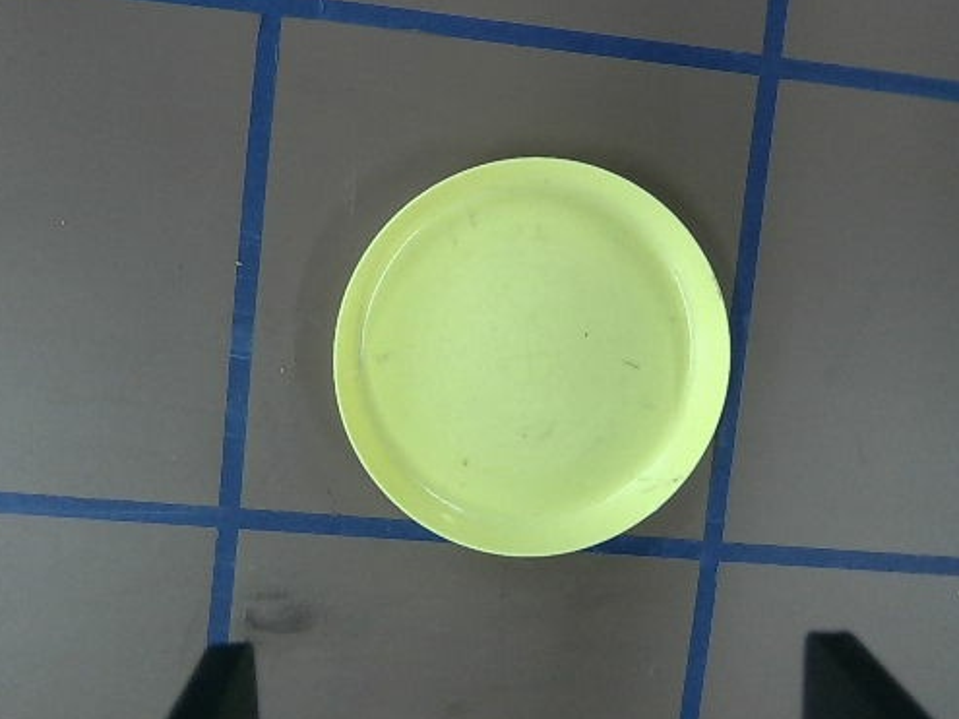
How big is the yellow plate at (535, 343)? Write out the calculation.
Actual size ≈ 18.7 cm
Edge pixels: (390, 499), (673, 215)
Apparent size = sqrt((673 - 390)^2 + (499 - 215)^2) = 401 px
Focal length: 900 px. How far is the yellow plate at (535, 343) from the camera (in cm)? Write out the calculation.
Distance from the camera = focal length * actual size / apparent size = 900 * 18.7 / 401 = 42.0 cm
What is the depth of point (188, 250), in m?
0.410
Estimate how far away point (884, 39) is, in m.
0.432
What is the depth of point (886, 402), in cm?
45.1
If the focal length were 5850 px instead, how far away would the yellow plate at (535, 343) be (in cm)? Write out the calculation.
Distance from the camera = focal length * actual size / apparent size = 5850 * 18.7 / 401 = 272.8 cm
